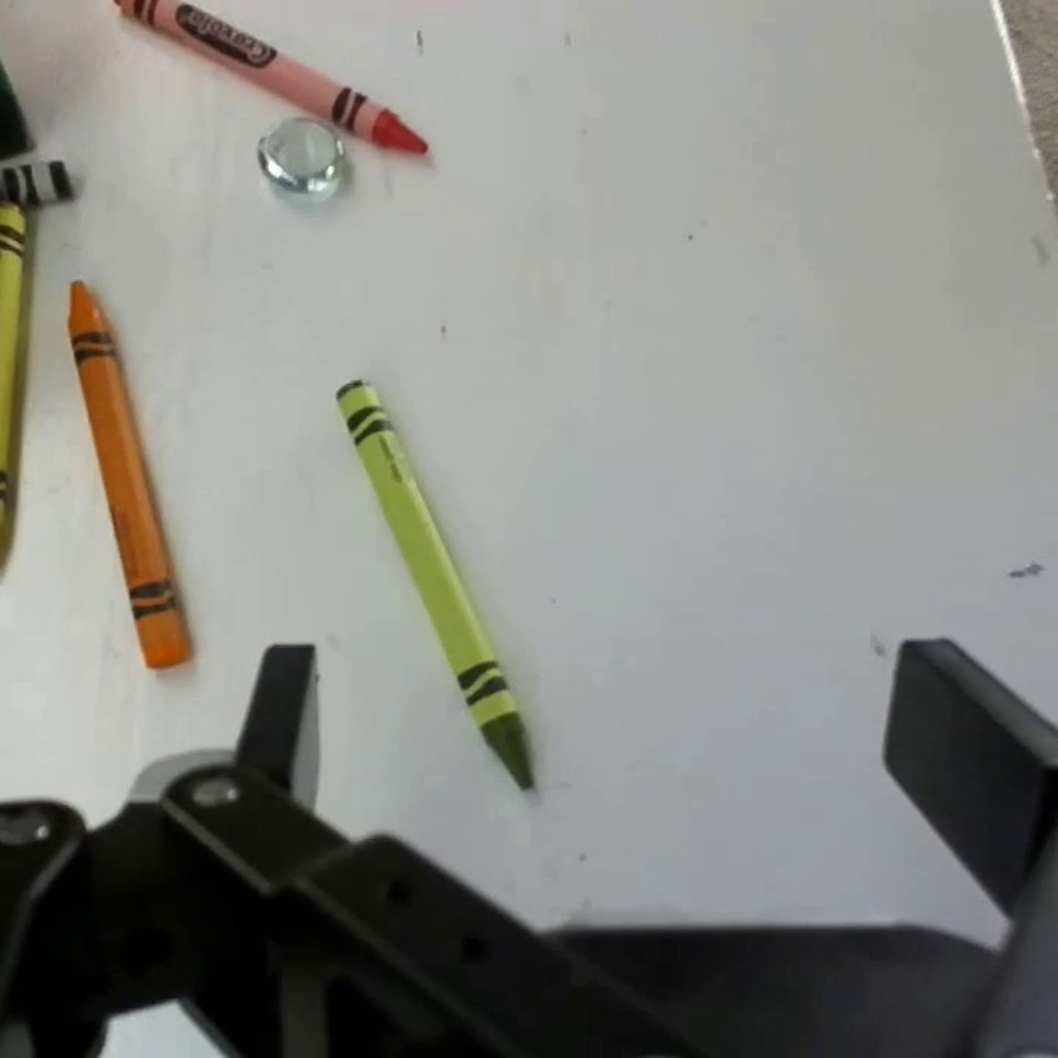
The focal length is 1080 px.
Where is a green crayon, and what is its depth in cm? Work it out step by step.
Location: (432, 573)
Edges: (351, 382), (530, 790)
Size in the image = √((530 − 351)² + (790 − 382)²) = 446 px
Actual size ≈ 9.3 cm
Depth = focal length × actual size / size in the image = 1080 × 9.3 / 446 = 22.5 cm
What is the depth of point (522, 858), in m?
0.203
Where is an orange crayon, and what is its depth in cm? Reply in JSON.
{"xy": [128, 478], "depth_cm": 22.2}
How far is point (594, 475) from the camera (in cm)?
23.3
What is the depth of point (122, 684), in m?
0.213
